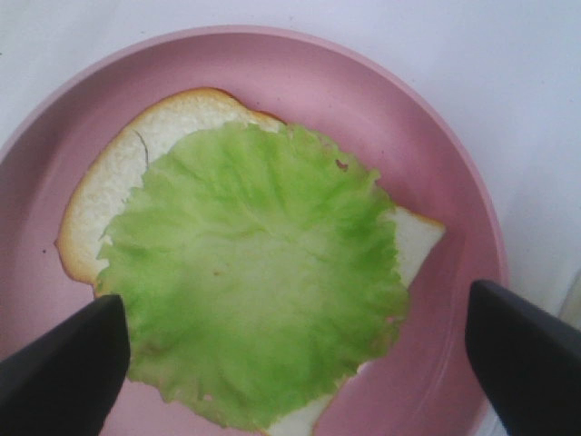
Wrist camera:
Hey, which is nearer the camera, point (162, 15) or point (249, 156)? Point (249, 156)
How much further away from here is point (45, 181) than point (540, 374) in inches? Approximately 3.7 inches
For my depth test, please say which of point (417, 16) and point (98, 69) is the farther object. Point (417, 16)
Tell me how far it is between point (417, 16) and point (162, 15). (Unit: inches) Approximately 4.8 inches
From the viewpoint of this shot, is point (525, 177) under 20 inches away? Yes
